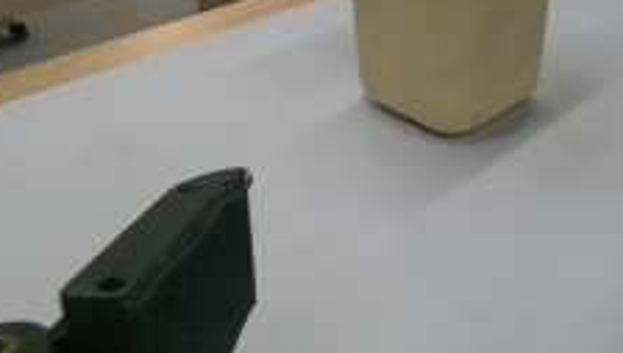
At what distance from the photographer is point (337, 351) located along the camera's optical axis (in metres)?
0.209

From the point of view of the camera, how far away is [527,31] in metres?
0.286

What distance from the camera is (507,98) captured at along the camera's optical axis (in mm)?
303

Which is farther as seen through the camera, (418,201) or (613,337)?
(418,201)

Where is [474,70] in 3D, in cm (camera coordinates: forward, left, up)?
(27.6, -7.7, 5.0)

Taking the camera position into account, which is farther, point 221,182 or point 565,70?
point 565,70

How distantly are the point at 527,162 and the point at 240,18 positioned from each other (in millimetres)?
309

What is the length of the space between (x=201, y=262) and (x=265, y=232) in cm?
18.2

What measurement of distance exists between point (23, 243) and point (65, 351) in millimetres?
225

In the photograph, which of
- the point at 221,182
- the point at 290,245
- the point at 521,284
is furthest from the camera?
the point at 290,245

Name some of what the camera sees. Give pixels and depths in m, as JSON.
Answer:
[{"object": "cup", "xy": [457, 1], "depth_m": 0.257}]

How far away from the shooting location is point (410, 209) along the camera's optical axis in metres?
0.265

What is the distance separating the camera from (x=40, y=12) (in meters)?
2.192

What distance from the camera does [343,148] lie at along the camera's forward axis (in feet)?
1.014

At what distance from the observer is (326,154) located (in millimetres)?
308

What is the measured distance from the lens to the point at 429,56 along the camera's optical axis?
280 mm

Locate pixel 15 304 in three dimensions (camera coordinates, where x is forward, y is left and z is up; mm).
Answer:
(248, 109, -48)

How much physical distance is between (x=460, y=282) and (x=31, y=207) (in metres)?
0.197
